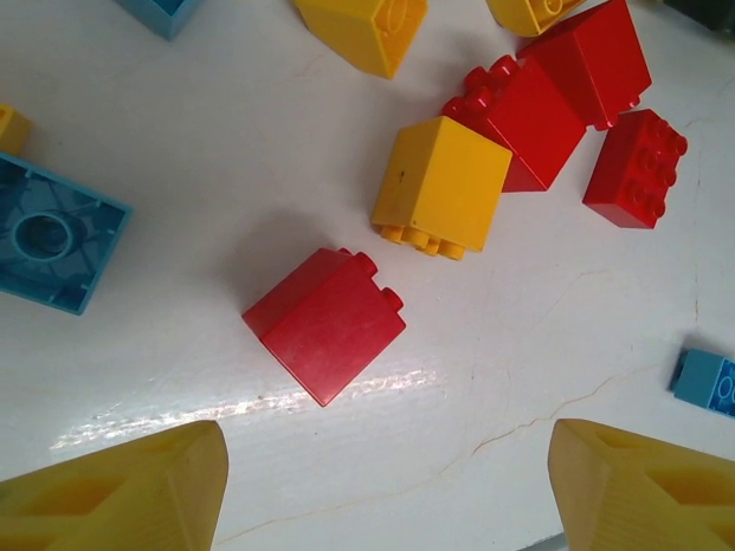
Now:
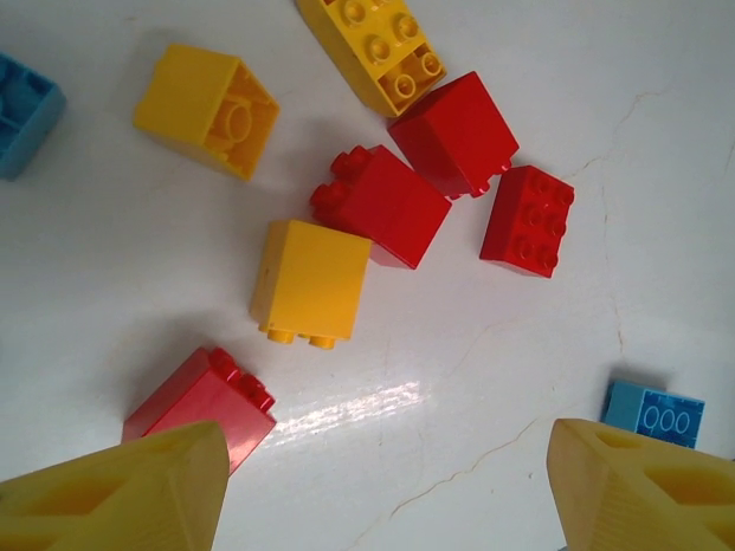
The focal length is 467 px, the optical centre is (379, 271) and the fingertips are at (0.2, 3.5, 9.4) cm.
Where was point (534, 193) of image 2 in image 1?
[650, 137]
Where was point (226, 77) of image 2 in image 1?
out of view
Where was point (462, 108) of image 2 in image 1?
[607, 31]
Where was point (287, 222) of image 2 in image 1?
[436, 120]
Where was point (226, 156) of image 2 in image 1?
[381, 44]
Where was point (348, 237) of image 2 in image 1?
[493, 144]
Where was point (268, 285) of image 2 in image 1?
[405, 187]
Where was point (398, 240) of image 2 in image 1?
[535, 158]
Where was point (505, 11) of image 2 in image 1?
out of view
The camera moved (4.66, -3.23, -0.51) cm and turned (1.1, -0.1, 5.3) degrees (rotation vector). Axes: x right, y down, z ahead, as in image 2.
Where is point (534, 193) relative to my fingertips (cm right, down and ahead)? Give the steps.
Same point in image 1: (650, 137)
Lens distortion: small
Without the rotation = (650, 137) rotated by (-1.1, 0.1, -5.3) degrees = (636, 122)
Shift in x = 636 − 534 = 102 px
Pixels from centre = 636 − 379 = 257 px
Depth = (focal length × move right − pixels from centre × move ahead) / shift = (467 × 4.66 − 257 × (-0.51)) / 102 = (2176.22 − (-131.07)) / 102 = 2307.29 / 102 = 22.6 cm
Right of the camera = (x − centre x) × depth / focal length = (534 − 379) × 22.6 / 467 = 7.5 cm
Down from the camera = (y − centre y) × depth / focal length = (193 − 271) × 22.6 / 467 = -3.8 cm
From the fingertips = (right, down, depth) − fingertips = (7.5, -3.8, 22.6) − (0.2, 3.5, 9.4) = (7.3, -7.3, 13.2) cm
Between the fingers? no
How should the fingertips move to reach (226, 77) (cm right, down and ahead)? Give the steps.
Same point in image 1: out of view, so can't triangulate
Depth ≈ 14.5 cm
Right of the camera = (x − centre x) × depth / focal length = (226 − 379) × 14.5 / 467 = -4.8 cm
Down from the camera = (y − centre y) × depth / focal length = (77 − 271) × 14.5 / 467 = -6.0 cm
From the fingertips = (right, down, depth) − fingertips = (-4.8, -6.0, 14.5) − (0.2, 3.5, 9.4) = (-5.0, -9.5, 5.1) cm
Between the fingers? no
